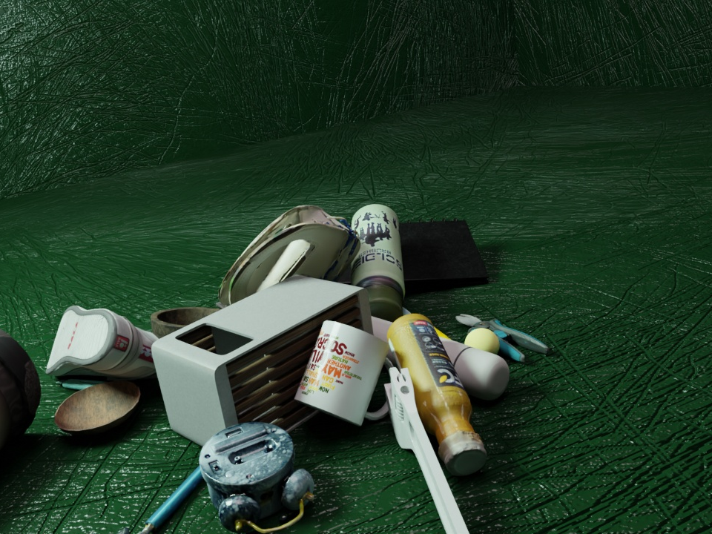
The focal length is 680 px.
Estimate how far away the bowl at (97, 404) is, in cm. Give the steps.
Edge pixels: (55, 424), (140, 393)
Actual span parallel to the image plane ≈ 10.9 cm
Apparent span = sqrt((140 - 55)^2 + (424 - 393)^2) = 90 px
Distance from the camera = focal length * actual span / apparent span = 680 * 10.9 / 90 = 82.4 cm
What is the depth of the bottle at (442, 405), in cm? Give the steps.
Edge pixels: (404, 314), (473, 473)
Actual span parallel to the image plane ≈ 17.4 cm
Apparent span = sqrt((473 - 404)^2 + (473 - 314)^2) = 173 px
Distance from the camera = focal length * actual span / apparent span = 680 * 17.4 / 173 = 68.4 cm
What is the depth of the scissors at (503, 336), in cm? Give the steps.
Edge pixels: (458, 314), (546, 354)
Actual span parallel to the image plane ≈ 12.0 cm
Apparent span = sqrt((546 - 458)^2 + (354 - 314)^2) = 97 px
Distance from the camera = focal length * actual span / apparent span = 680 * 12.0 / 97 = 84.1 cm
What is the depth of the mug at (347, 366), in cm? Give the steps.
Edge pixels: (302, 376), (387, 408)
Actual span parallel to the image plane ≈ 9.6 cm
Apparent span = sqrt((387 - 302)^2 + (408 - 376)^2) = 91 px
Distance from the camera = focal length * actual span / apparent span = 680 * 9.6 / 91 = 71.7 cm
